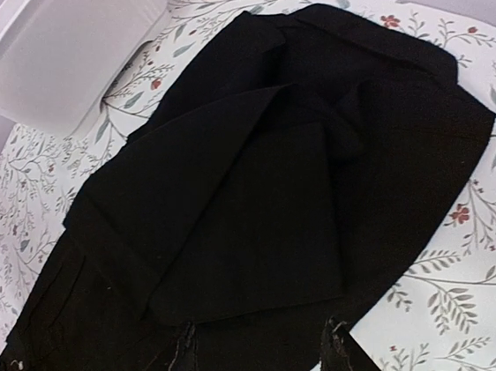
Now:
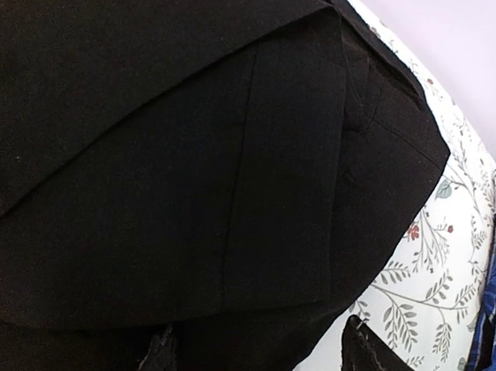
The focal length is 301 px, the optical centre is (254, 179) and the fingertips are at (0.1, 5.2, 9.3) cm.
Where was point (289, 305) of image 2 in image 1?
[314, 302]
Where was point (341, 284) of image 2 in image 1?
[362, 284]
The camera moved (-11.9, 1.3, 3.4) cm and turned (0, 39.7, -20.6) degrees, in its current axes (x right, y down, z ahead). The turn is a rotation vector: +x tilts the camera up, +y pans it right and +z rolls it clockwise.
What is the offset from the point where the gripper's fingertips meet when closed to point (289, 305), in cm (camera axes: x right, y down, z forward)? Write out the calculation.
Same point in image 1: (314, 302)
Lens distortion: significant, but it mostly cancels in the depth
With the camera's turn undone = (314, 302) rotated by (0, -39.7, 20.6) degrees = (36, 296)
Disparity in x = 36 − 289 = -253 px
Pixels from centre = 36 − 254 = -218 px
Depth = (focal length × move right − pixels from centre × move ahead) ÷ disparity = (301 × (-11.9) − (-218) × 3.4) ÷ (-253) = (-3581.9 − (-741.2)) ÷ (-253) = -2840.7 ÷ (-253) = 11.2 cm
Right of the camera ≈ 1.4 cm
Down from the camera ≈ 5.0 cm
Offset = (right, down, depth) − fingertips = (1.4, 5.0, 11.2) − (0.1, 5.2, 9.3) = (1.3, -0.2, 1.9) cm
Between the fingers? no
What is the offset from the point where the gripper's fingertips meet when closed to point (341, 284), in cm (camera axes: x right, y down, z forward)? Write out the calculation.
Same point in image 1: (362, 284)
Lens distortion: significant, but it mostly cancels in the depth
With the camera's turn undone = (362, 284) rotated by (0, -39.7, 20.6) degrees = (102, 282)
Disparity in x = 102 − 341 = -239 px
Pixels from centre = 102 − 254 = -152 px
Depth = (focal length × move right − pixels from centre × move ahead) ÷ disparity = (301 × (-11.9) − (-152) × 3.4) ÷ (-239) = (-3581.9 − (-516.8)) ÷ (-239) = -3065.1 ÷ (-239) = 12.8 cm
Right of the camera ≈ 3.9 cm
Down from the camera ≈ 4.8 cm
Offset = (right, down, depth) − fingertips = (3.9, 4.8, 12.8) − (0.1, 5.2, 9.3) = (3.8, -0.4, 3.5) cm
Between the fingers? no
